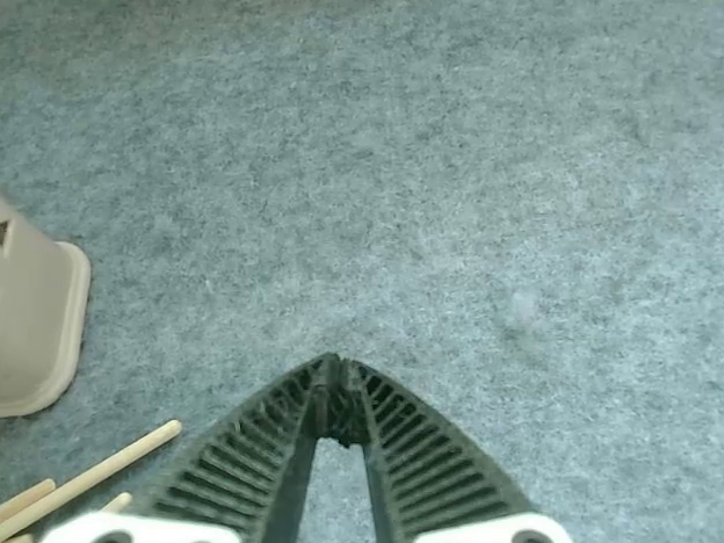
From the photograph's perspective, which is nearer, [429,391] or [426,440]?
[426,440]

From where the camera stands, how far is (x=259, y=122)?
0.813 ft

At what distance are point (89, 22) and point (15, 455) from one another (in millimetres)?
226

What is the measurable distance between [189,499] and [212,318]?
5.25 inches

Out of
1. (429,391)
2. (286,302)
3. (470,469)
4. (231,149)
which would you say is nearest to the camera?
(470,469)

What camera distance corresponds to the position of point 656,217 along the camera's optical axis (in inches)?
8.20

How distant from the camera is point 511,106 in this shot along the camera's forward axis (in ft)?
0.784

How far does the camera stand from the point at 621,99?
23.5 centimetres

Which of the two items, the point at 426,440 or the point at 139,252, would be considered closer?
the point at 426,440

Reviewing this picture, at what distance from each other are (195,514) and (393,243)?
0.150 m

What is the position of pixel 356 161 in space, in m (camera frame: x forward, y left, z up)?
(0.233, 0.002, 0.049)

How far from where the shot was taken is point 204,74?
0.264m

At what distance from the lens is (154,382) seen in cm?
19.9

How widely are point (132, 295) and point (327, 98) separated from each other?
0.411ft

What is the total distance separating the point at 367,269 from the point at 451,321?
1.56 inches

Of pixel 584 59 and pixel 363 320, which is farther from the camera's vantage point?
pixel 584 59

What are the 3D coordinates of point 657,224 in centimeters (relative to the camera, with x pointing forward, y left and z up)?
(20.7, -11.8, 1.9)

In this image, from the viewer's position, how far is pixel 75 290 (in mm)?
212

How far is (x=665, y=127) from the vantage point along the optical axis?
0.226 meters

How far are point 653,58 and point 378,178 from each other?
143mm

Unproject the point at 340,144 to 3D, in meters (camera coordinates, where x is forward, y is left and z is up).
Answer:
(0.238, 0.010, 0.058)

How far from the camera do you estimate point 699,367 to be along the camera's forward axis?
7.14 inches

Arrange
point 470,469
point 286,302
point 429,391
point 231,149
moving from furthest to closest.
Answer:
point 231,149 → point 286,302 → point 429,391 → point 470,469
